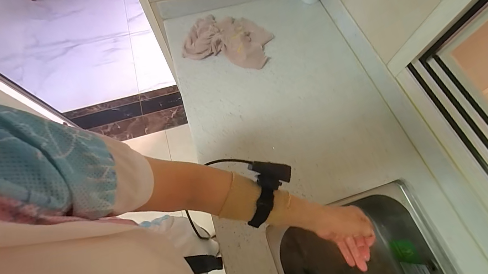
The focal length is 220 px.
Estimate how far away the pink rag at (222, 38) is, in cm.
75.0
